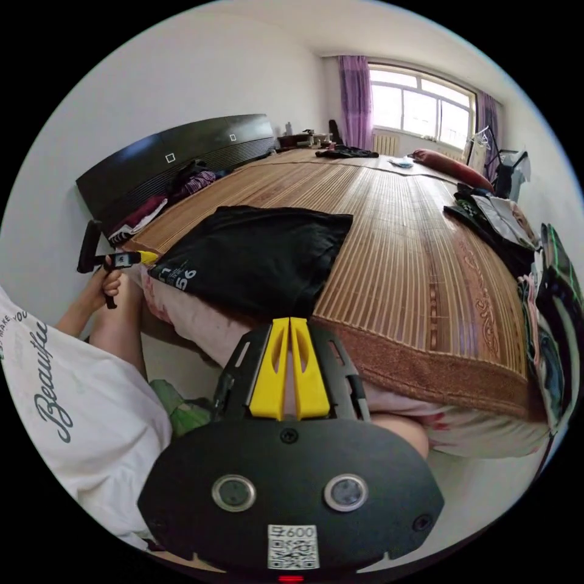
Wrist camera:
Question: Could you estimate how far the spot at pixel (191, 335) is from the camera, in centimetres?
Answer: 36.7

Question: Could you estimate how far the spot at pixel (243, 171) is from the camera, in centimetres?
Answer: 112.0

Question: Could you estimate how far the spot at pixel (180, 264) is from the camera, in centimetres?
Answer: 40.6

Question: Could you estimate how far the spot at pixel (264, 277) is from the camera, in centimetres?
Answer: 33.4

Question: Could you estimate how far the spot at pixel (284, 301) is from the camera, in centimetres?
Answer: 29.7

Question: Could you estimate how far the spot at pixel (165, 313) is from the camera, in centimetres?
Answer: 46.1

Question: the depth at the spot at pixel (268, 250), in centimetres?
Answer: 38.8

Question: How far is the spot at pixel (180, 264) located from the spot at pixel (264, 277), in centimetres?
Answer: 26.5

